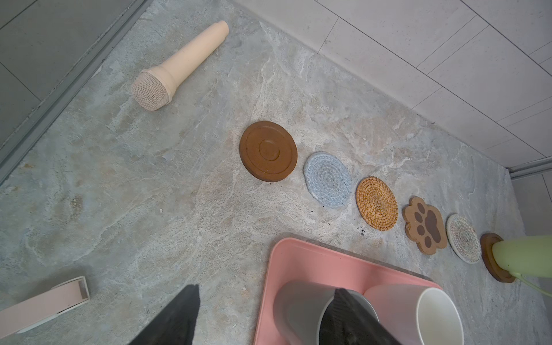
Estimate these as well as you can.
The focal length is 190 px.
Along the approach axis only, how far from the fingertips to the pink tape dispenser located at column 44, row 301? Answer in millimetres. 54 mm
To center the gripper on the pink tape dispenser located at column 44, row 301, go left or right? left
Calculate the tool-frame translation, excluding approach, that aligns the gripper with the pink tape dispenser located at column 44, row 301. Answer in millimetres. left 214 mm / down 91 mm
